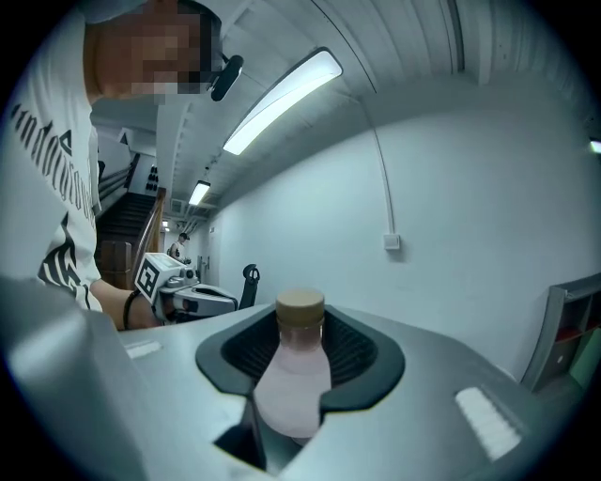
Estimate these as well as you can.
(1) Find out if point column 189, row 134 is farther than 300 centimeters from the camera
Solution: No
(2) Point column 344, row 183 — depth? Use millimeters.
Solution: 1013 millimeters
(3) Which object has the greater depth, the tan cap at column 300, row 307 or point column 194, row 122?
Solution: Point column 194, row 122
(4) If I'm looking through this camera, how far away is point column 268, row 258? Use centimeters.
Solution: 156.0 centimeters
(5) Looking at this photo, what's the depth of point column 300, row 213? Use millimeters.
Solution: 1283 millimeters
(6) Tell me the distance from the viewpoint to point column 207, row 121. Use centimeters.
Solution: 111.0 centimeters
